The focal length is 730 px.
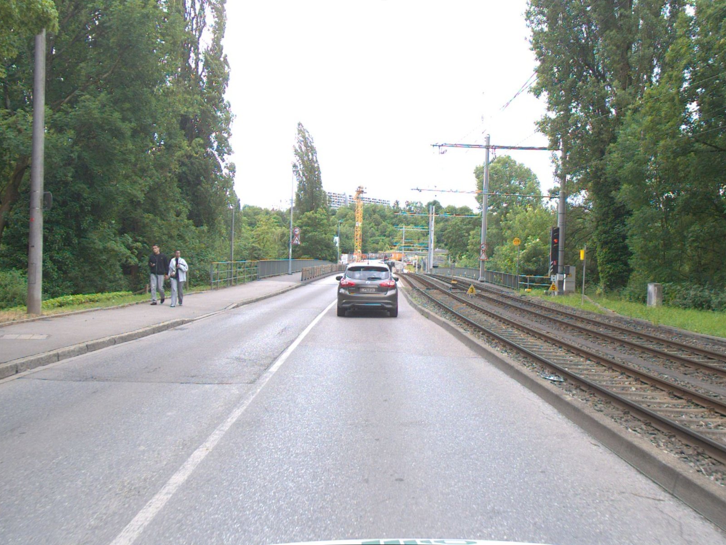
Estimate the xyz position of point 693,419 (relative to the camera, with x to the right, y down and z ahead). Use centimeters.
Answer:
(434, 185, 954)

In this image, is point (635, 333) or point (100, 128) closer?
point (635, 333)

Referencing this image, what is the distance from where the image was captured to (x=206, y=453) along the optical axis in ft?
20.2

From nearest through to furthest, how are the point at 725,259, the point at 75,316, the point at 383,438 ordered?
the point at 383,438
the point at 75,316
the point at 725,259

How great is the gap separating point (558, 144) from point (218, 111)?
19975mm

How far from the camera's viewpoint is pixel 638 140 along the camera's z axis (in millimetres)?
31844

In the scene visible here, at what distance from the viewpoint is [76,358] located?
11670mm

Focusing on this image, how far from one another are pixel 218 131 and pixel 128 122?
1836 cm

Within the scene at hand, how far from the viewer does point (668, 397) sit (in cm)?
1132

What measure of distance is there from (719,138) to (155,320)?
79.3ft

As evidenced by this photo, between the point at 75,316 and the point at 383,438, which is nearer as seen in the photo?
the point at 383,438

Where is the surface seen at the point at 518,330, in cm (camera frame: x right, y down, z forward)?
(452, 161, 2118)

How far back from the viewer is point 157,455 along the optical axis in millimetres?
6084

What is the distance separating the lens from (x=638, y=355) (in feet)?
52.3

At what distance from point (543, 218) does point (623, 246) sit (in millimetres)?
14599

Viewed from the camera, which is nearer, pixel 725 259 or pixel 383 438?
pixel 383 438

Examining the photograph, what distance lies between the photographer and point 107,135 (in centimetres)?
2556

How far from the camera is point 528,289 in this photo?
43699 millimetres

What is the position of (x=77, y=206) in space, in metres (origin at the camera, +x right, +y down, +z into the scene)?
(-10.24, -2.24, 26.59)

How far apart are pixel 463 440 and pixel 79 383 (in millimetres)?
5393

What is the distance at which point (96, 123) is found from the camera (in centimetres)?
2569

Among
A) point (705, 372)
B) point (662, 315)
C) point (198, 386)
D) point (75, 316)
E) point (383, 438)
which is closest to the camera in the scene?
point (383, 438)

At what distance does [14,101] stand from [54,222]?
5.51 m
